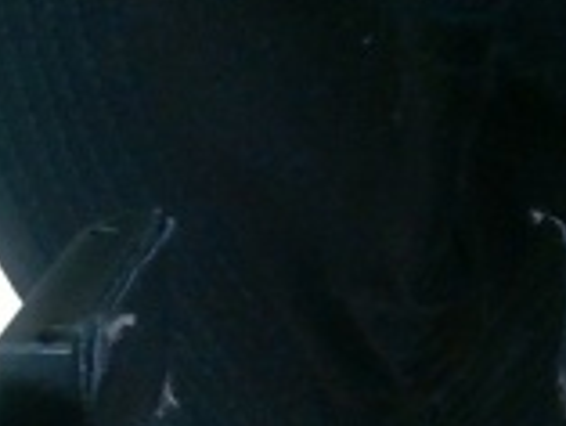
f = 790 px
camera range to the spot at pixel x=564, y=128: 19.1 cm
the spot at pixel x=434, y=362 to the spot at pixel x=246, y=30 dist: 9.1 cm
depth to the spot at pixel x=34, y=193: 19.4 cm
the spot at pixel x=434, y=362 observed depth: 18.1 cm
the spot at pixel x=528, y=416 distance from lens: 18.3 cm
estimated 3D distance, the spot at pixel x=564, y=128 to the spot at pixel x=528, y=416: 7.0 cm
